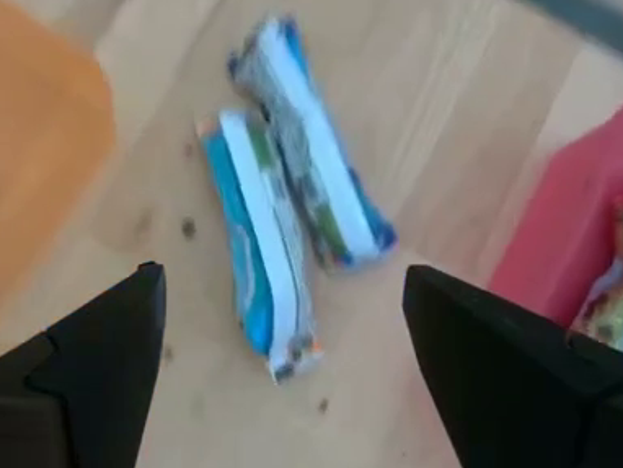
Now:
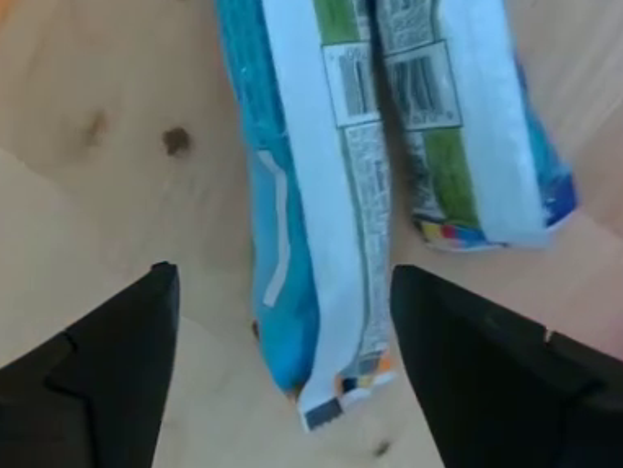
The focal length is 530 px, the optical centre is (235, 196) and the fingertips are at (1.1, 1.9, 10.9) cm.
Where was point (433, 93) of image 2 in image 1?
[314, 188]
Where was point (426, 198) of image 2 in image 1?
[321, 242]
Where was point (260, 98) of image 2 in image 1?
[233, 199]
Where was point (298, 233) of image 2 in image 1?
[258, 263]
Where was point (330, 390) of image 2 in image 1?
[285, 352]
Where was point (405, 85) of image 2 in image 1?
[302, 187]
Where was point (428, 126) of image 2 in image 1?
[315, 205]
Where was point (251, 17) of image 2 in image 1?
[226, 160]
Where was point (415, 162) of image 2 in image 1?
[313, 225]
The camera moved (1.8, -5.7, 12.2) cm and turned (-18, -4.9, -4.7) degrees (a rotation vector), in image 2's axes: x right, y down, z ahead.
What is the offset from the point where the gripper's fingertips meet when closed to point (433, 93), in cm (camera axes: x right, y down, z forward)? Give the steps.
In image 1: (314, 188)
Lens distortion: small
With the camera's turn undone = (314, 188) rotated by (18, 4.9, 4.7) degrees = (375, 23)
Shift in y = 23 − 93 = -70 px
Pixels from centre = 23 − 196 = -173 px
Depth = (focal length × move down − pixels from centre × move ahead) ÷ shift = (530 × (-5.7) − (-173) × 12.2) ÷ (-70) = (-3021 − (-2110.6)) ÷ (-70) = -910.4 ÷ (-70) = 13.0 cm
Right of the camera = (x − centre x) × depth ÷ focal length = (433 − 235) × 13.0 ÷ 530 = 4.9 cm
Down from the camera = (y − centre y) × depth ÷ focal length = (93 − 196) × 13.0 ÷ 530 = -2.5 cm
Offset = (right, down, depth) − fingertips = (4.9, -2.5, 13.0) − (1.1, 1.9, 10.9) = (3.8, -4.4, 2.1) cm
Would closing now pinch that exact spot? no
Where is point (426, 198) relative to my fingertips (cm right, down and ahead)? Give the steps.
In image 1: (321, 242)
Lens distortion: small
With the camera's turn undone = (321, 242) rotated by (18, 4.9, 4.7) degrees = (374, 82)
Shift in y = 82 − 198 = -116 px
Pixels from centre = 82 − 196 = -114 px
Depth = (focal length × move down − pixels from centre × move ahead) ÷ shift = (530 × (-5.7) − (-114) × 12.2) ÷ (-116) = (-3021 − (-1390.8)) ÷ (-116) = -1630.2 ÷ (-116) = 14.1 cm
Right of the camera = (x − centre x) × depth ÷ focal length = (426 − 235) × 14.1 ÷ 530 = 5.1 cm
Down from the camera = (y − centre y) × depth ÷ focal length = (198 − 196) × 14.1 ÷ 530 = 0.1 cm
Offset = (right, down, depth) − fingertips = (5.1, 0.1, 14.1) − (1.1, 1.9, 10.9) = (4.0, -1.8, 3.2) cm
Would closing now pinch that exact spot? no
